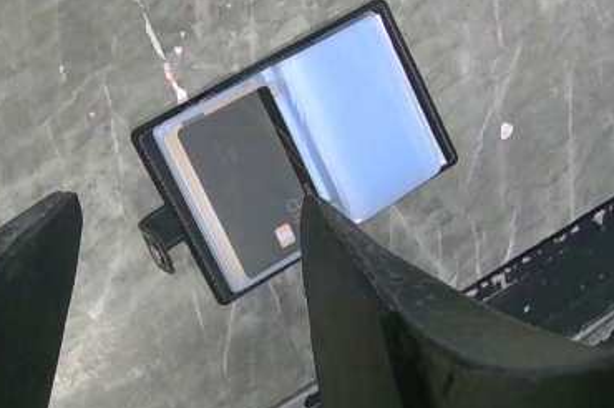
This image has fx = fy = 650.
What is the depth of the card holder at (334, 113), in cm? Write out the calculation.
True span: about 17.3 cm
Edges: (143, 235), (422, 83)
Span in pixels = sqrt((422 - 143)^2 + (235 - 83)^2) = 318 px
Distance from the camera = focal length * true span / span in pixels = 650 * 17.3 / 318 = 35.4 cm
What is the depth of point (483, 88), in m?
0.381
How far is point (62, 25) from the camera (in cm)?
31.7
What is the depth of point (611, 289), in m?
0.405
